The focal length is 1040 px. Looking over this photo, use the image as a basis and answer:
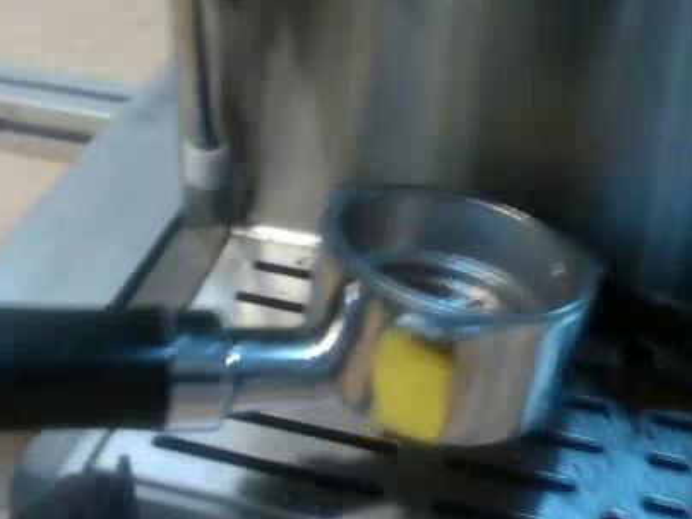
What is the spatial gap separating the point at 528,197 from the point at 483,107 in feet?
0.110

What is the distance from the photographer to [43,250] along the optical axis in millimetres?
367

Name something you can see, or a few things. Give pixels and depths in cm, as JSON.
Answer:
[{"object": "thin steam wand", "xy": [201, 60], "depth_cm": 32.4}, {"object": "metal holder", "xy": [449, 317], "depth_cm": 21.9}]

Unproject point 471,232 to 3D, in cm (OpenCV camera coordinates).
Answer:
(3.4, -0.7, 28.1)

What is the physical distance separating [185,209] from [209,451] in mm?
107

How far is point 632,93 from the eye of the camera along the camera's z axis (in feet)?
0.974

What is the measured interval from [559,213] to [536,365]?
0.343ft

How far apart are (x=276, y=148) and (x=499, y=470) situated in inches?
5.05

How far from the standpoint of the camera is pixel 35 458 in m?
0.293

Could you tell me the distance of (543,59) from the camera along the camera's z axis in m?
0.298

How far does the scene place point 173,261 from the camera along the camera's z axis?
0.362 m

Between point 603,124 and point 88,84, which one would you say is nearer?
point 603,124

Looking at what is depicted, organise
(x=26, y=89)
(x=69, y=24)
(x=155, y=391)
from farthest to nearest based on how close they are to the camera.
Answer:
(x=69, y=24) → (x=26, y=89) → (x=155, y=391)

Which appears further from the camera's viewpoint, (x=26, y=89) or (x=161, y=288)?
(x=26, y=89)

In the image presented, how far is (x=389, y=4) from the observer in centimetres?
30.2

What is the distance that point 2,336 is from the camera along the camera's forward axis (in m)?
0.208

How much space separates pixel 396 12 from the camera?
0.995 feet

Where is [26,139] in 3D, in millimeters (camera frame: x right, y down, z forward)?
(-145, -54, 495)
